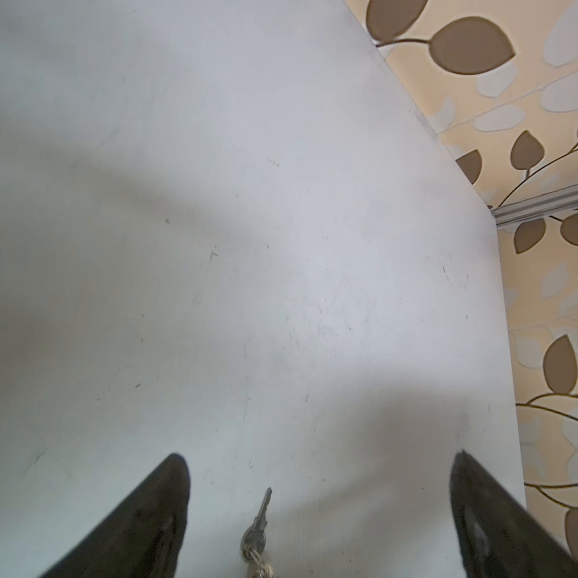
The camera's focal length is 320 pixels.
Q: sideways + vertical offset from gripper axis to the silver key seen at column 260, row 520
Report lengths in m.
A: 0.033 m to the left / 0.101 m down
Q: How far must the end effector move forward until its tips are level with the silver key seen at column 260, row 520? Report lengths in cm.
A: 4.6 cm
